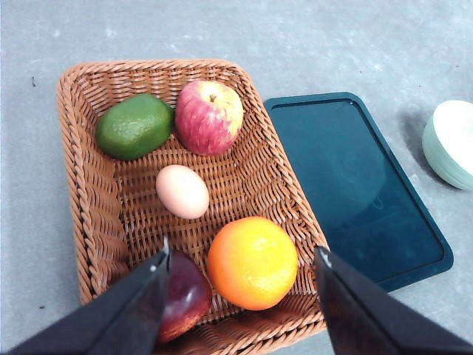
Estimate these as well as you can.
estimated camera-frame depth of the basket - 32cm
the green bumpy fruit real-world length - 8cm
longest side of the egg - 6cm
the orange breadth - 7cm
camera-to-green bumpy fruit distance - 32cm
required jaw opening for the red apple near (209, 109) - 7cm
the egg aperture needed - 4cm
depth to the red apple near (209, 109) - 32cm
